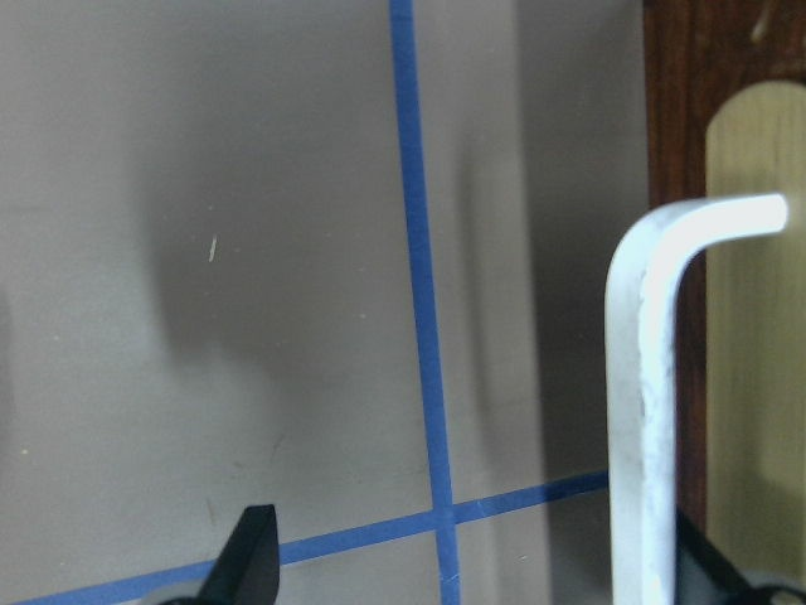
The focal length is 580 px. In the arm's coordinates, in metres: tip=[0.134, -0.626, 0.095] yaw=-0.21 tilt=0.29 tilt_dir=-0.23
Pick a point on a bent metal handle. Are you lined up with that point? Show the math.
Bent metal handle: pixel (642, 380)
Spot straight below the gripper: (370, 412)
Gap right in the picture ≈ 0.035 m
Gap up in the picture ≈ 0.042 m
Picture right, in the arm's axes = (cos(yaw), sin(yaw)) = (cos(-0.21), sin(-0.21)) = (0.978, -0.208)
Picture up, in the arm's axes = (-sin(yaw), cos(yaw)) = (0.208, 0.978)
Move = gap right × picture right + gap up × picture up = 0.035 × (0.978, -0.208) + 0.042 × (0.208, 0.978) = (0.043, 0.034) m
Target = tip + move = (0.134, -0.626) + (0.043, 0.034) = (0.177, -0.592) m
Length of the move = √(0.043² + 0.034²) = 0.055 m
Lined up (within 0.02 m)? 0.055 ≥ 0.02, so no
